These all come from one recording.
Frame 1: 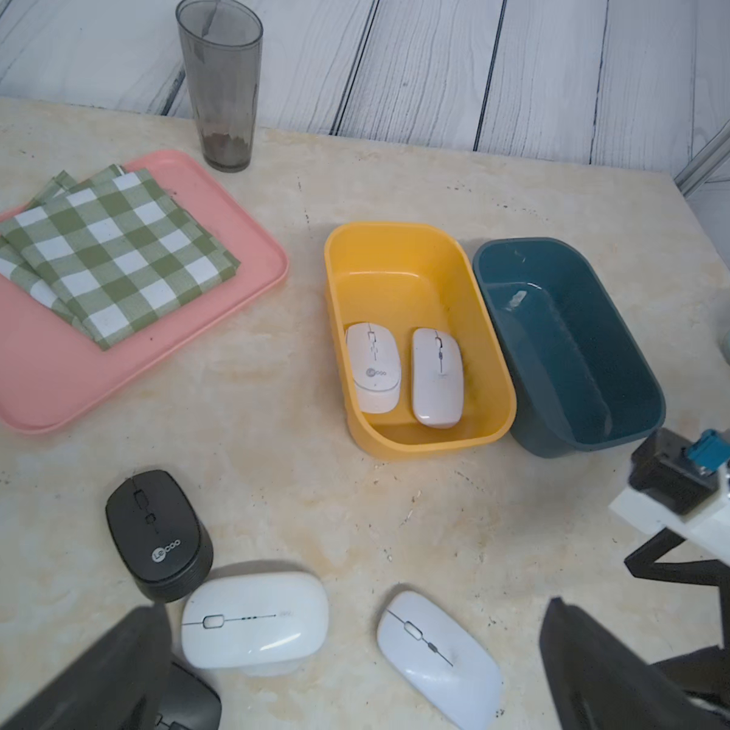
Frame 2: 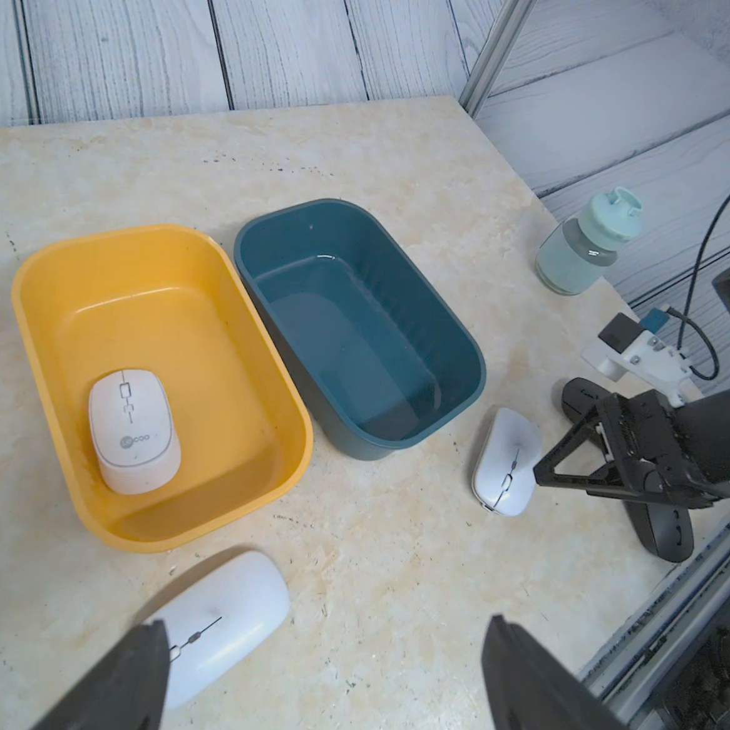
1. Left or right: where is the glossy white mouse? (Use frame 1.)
left
